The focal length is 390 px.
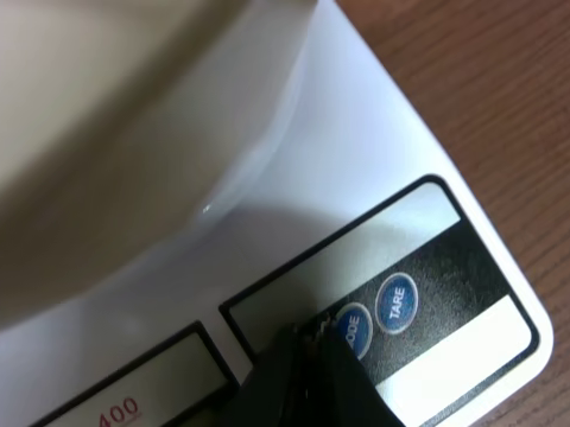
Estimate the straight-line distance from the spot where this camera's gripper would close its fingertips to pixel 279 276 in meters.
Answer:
0.019

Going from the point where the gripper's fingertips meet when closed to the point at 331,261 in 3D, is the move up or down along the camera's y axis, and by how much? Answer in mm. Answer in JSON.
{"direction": "up", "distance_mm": 21}

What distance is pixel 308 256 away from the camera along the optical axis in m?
0.100

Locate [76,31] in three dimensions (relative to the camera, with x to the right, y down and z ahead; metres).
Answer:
(-0.064, -0.057, 0.123)

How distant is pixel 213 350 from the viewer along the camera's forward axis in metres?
0.097

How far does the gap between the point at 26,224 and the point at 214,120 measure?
5.6 centimetres

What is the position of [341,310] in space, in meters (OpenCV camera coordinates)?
(0.015, 0.025, 0.098)

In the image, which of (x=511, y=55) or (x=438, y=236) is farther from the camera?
(x=511, y=55)

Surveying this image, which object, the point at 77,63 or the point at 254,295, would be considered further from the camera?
the point at 77,63

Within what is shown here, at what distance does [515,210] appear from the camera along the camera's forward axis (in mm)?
120

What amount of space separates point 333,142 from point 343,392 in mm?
63

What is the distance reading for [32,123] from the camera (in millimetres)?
116

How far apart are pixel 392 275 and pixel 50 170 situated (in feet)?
0.320

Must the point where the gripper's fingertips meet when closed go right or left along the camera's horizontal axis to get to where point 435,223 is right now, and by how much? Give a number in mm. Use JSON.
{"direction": "right", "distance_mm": 34}

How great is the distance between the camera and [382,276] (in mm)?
99

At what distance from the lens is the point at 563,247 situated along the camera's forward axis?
116mm

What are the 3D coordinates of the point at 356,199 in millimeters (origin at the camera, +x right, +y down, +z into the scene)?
(19, -4, 101)

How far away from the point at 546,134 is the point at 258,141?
0.321ft

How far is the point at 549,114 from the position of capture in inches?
4.93

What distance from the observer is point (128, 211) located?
0.103 meters

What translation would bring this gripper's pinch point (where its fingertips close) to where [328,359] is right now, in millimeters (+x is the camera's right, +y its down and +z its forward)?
(3, -5, -19)

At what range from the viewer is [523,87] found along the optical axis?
0.419 ft

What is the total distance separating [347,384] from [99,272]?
69 millimetres

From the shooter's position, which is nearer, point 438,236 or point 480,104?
point 438,236

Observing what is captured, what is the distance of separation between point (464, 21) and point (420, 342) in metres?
0.113
